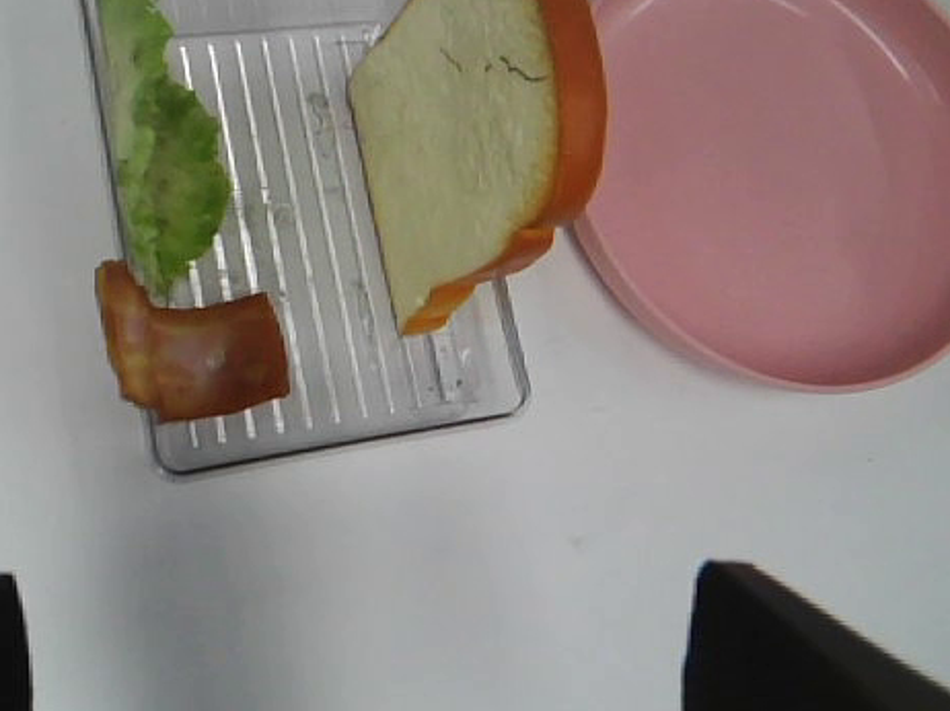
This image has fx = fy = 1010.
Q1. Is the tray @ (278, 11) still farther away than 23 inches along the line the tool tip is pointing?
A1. nope

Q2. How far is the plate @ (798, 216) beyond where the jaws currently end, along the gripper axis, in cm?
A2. 33.6 centimetres

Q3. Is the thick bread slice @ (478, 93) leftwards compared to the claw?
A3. nope

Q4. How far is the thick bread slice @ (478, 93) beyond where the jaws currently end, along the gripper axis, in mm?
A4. 227 millimetres

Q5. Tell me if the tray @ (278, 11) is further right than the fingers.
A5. nope

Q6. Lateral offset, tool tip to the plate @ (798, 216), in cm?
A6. 19.9 centimetres right

